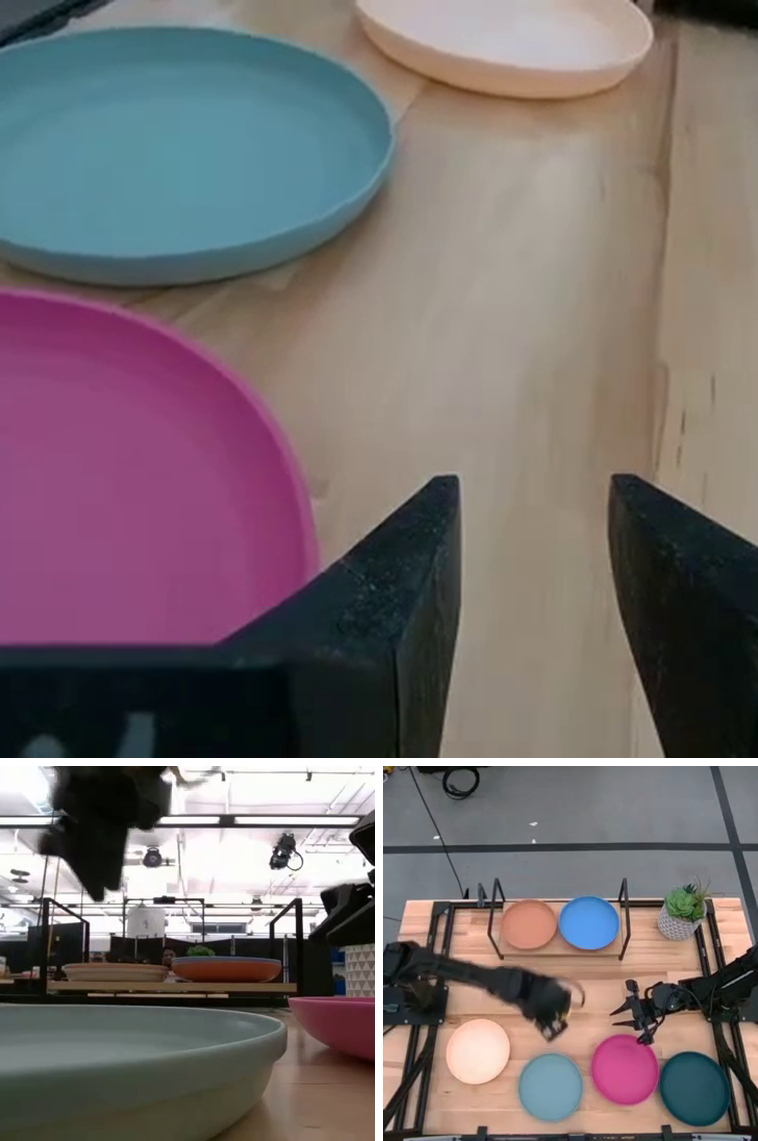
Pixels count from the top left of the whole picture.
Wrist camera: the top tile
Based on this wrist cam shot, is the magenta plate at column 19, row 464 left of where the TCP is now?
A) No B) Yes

B

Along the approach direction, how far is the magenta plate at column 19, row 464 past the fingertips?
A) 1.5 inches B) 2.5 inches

B

